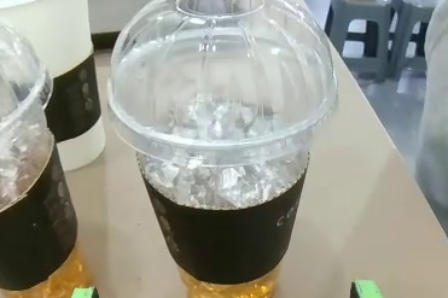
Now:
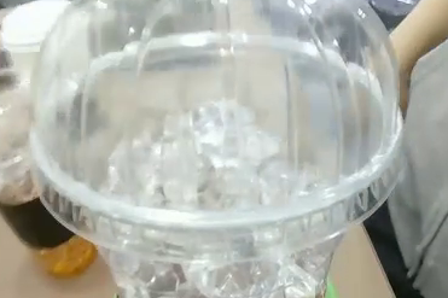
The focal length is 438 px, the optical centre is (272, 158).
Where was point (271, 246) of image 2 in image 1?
moved
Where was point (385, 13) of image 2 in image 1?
[411, 5]
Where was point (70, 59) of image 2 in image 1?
moved
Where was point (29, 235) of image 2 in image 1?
out of view
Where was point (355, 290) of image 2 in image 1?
out of view
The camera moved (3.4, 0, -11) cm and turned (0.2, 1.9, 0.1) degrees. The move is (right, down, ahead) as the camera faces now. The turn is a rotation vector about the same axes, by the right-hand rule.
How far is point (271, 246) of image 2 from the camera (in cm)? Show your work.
Same point in image 1: it moved, so can't triangulate
Estimated depth ≈ 7.8 cm
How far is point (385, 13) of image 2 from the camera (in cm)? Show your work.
Same point in image 1: (411, 5)
Lens distortion: too large to triangulate
Estimated depth ≈ 214.3 cm
